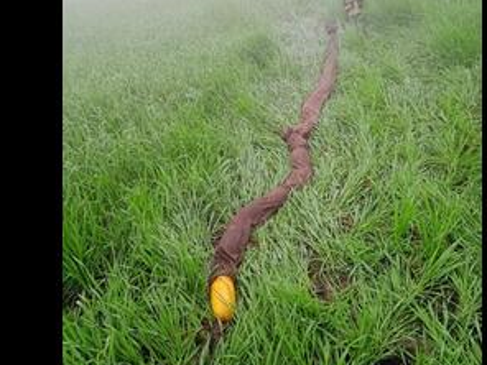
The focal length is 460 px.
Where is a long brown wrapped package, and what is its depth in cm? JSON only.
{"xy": [292, 181], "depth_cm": 331.5}
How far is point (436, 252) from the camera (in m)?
2.77
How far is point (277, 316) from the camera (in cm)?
250.6
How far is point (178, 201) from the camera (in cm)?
319.1
